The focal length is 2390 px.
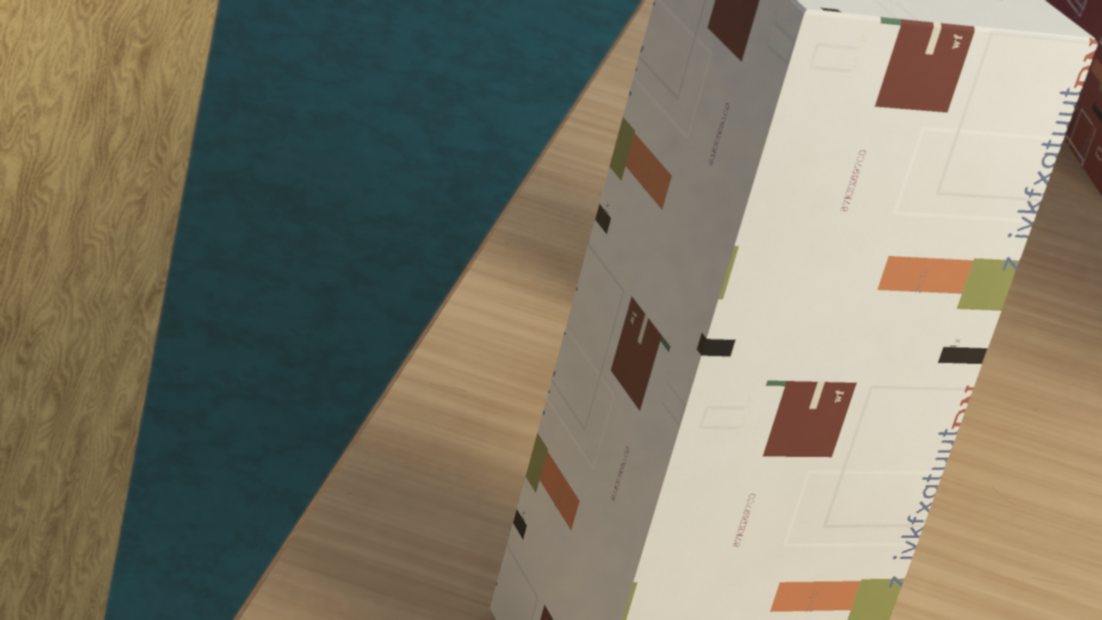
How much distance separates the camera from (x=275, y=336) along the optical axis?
8.161 feet

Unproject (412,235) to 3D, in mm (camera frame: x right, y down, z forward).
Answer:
(-161, -87, 2783)

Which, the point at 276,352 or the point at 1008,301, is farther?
the point at 276,352

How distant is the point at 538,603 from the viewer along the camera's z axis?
0.604 m

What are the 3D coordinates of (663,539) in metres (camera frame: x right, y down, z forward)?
(0.026, 0.053, 0.553)

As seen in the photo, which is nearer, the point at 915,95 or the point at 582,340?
the point at 915,95

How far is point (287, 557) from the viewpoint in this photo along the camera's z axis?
63.2 centimetres

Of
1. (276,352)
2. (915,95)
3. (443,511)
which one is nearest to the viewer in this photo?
(915,95)

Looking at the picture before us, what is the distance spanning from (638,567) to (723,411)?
0.044m

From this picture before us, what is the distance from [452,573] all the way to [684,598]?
9.9 cm

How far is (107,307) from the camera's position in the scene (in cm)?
124.1

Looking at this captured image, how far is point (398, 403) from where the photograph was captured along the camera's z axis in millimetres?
720

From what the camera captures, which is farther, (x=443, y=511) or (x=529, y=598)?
(x=443, y=511)

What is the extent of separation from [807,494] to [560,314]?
248 mm

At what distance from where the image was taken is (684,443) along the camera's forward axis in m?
0.540

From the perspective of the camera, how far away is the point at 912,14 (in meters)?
0.509

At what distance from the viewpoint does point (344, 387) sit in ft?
7.963

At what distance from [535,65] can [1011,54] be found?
2.870 meters

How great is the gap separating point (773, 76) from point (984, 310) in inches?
3.42

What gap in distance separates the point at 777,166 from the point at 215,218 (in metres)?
2.232

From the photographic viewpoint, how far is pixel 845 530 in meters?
0.572

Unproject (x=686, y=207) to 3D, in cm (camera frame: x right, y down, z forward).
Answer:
(3.1, -2.3, 53.8)

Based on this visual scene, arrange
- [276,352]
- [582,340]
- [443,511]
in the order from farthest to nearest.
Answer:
[276,352], [443,511], [582,340]
